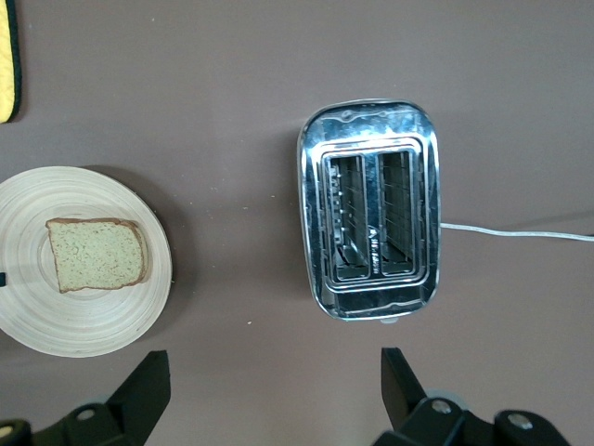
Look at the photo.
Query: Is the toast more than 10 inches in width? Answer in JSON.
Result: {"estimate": false}
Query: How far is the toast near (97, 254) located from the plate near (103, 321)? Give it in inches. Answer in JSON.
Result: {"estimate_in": 4.5}
